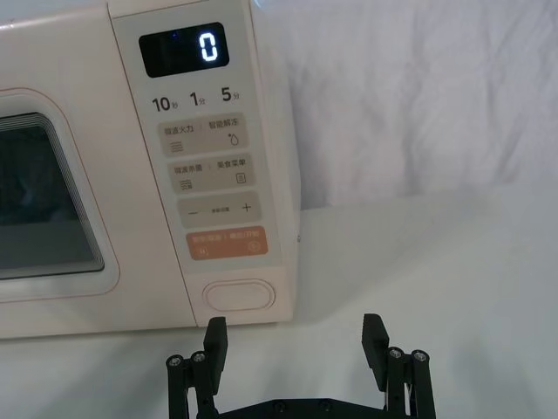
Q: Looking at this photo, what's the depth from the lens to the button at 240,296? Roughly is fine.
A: 27 cm
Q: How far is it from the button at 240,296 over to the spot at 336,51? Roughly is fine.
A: 42 cm
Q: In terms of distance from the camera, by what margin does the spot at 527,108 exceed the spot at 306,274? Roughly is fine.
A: 17 cm
